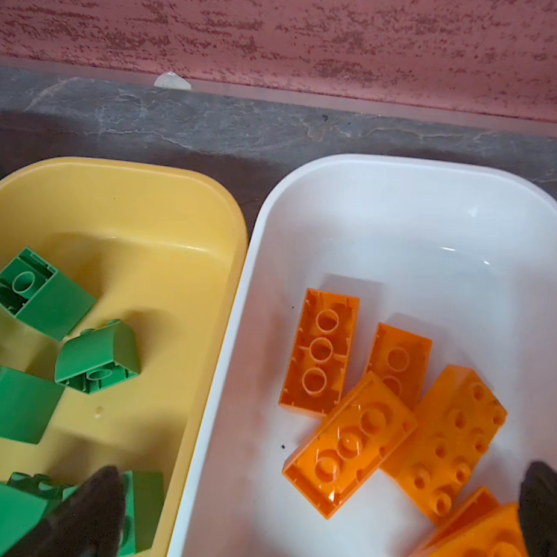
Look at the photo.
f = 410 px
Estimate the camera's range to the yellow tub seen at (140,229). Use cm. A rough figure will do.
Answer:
It's 28 cm away.
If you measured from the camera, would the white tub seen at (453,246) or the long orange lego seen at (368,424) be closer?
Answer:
The long orange lego is nearer.
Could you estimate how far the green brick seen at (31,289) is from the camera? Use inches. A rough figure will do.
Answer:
About 9 in from the camera.
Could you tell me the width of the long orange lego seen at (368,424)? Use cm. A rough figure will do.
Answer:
Something like 3 cm.
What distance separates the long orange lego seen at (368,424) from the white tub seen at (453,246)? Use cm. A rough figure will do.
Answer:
12 cm or so.
